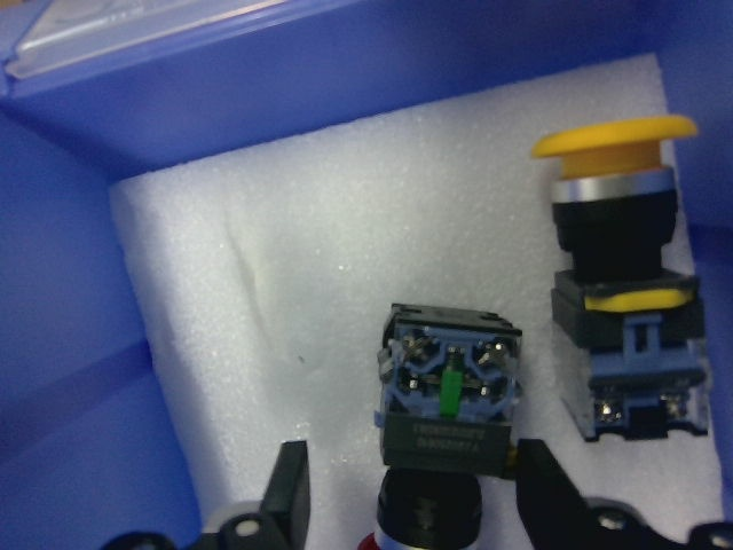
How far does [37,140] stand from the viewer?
0.144 m

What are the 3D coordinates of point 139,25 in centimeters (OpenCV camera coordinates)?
(-5.5, -6.0, 12.7)

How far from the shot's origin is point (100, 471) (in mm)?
143

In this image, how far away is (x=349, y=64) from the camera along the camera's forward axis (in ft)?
0.458

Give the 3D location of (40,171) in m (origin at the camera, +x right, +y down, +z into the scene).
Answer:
(-0.089, -0.029, 0.144)

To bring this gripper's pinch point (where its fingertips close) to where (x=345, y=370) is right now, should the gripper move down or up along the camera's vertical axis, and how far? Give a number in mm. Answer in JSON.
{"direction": "up", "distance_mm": 27}

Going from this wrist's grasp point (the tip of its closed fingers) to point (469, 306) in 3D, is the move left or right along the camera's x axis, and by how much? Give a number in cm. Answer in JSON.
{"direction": "right", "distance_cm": 1.8}

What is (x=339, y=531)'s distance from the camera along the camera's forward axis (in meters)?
0.176

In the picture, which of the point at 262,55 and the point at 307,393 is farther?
the point at 307,393

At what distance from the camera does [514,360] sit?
14.0 cm

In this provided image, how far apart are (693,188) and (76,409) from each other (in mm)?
179

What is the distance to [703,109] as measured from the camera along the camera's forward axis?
13.6cm

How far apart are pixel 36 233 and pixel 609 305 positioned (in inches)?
5.71

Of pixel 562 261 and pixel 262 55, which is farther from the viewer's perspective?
pixel 562 261

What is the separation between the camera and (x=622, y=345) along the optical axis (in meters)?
0.127

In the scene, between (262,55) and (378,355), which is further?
(378,355)

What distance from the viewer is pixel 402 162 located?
0.161 metres

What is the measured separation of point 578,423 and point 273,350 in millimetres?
93

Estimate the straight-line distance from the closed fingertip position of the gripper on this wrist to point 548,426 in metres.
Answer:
0.045

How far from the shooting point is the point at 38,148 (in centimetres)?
14.4

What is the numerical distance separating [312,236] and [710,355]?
0.125m

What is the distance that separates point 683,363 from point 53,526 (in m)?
0.153

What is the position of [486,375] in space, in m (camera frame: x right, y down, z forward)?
(0.031, 0.026, 0.140)

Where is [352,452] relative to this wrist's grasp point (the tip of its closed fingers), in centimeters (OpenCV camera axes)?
(-1.8, 0.0, 1.3)

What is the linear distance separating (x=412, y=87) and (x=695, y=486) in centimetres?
15.0
